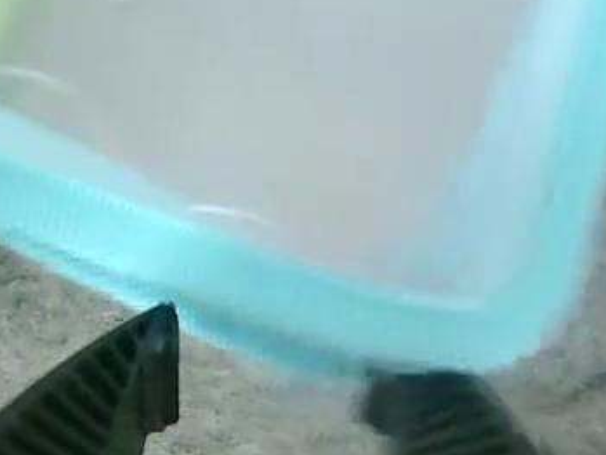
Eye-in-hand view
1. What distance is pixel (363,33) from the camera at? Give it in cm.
22.1
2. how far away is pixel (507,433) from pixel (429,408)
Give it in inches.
0.4
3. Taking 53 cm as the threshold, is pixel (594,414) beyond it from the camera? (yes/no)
No
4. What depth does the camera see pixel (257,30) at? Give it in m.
0.218
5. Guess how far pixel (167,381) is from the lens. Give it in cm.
12.3
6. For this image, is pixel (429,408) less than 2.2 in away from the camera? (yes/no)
No
